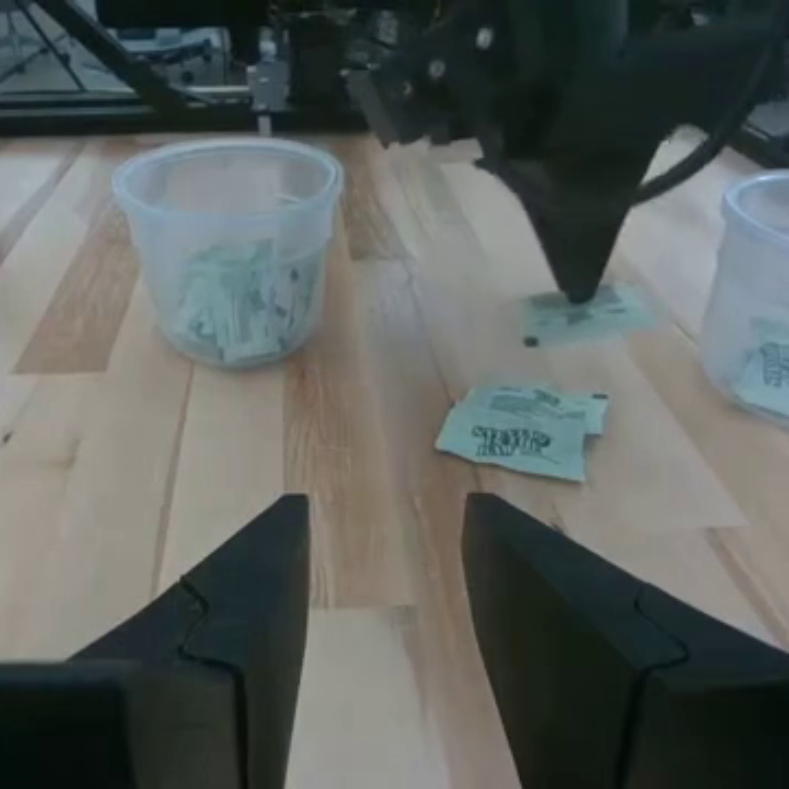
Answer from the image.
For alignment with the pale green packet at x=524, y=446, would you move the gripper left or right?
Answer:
right
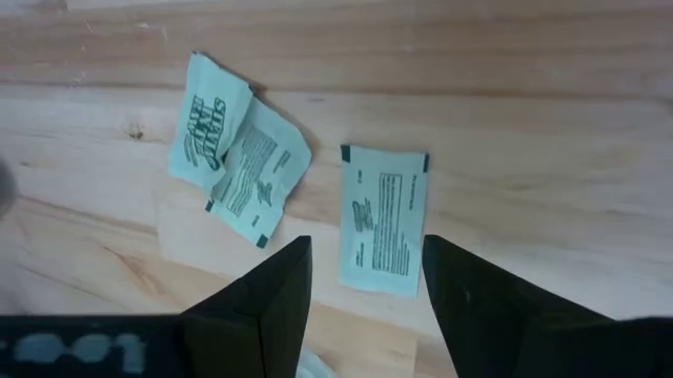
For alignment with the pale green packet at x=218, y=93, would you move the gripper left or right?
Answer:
left
